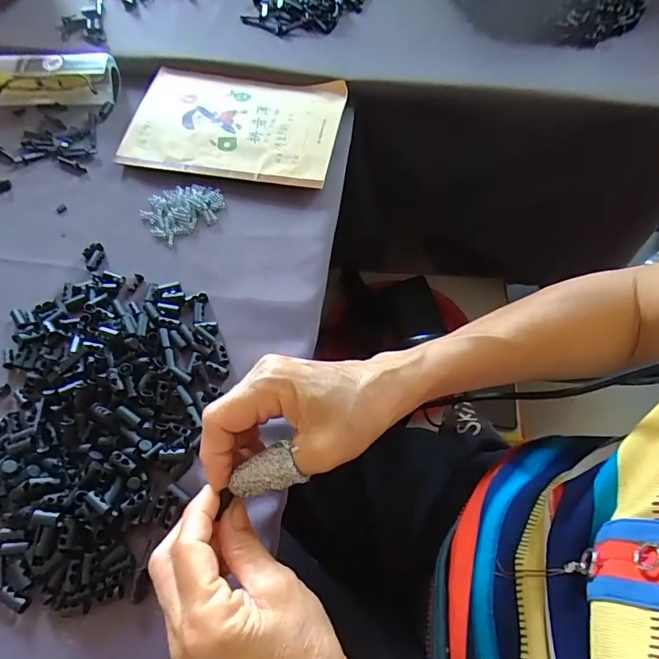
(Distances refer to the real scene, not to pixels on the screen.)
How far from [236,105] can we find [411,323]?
452mm

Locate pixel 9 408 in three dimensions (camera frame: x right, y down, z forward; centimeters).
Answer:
(-24.1, 6.0, 32.7)

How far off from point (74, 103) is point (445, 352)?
49.5cm

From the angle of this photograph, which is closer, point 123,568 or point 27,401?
point 123,568

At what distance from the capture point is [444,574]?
13.24 inches

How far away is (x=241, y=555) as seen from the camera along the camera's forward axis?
23.1cm

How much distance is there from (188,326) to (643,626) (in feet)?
1.074

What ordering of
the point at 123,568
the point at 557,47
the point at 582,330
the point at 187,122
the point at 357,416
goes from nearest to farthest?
the point at 357,416 < the point at 123,568 < the point at 582,330 < the point at 187,122 < the point at 557,47

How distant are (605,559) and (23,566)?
0.341 meters

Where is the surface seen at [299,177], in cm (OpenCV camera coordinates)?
(-2.9, -14.2, 43.7)

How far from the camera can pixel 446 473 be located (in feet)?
1.313

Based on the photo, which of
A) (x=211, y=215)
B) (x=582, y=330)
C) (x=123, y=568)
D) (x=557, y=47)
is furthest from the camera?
(x=557, y=47)

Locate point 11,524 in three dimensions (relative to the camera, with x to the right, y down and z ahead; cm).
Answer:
(-21.2, 12.9, 28.4)

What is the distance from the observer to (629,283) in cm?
33.5

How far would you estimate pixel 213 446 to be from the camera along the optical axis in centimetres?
23.3

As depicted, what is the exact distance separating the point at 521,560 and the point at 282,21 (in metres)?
0.592

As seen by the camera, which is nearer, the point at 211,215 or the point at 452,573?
the point at 452,573

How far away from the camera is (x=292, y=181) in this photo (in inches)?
17.13

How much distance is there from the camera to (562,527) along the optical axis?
27.6 cm

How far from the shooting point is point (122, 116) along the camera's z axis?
19.33 inches

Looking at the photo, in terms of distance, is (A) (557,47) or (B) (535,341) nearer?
(B) (535,341)

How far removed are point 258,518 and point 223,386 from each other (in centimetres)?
9.9

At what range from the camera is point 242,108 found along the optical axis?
1.572ft
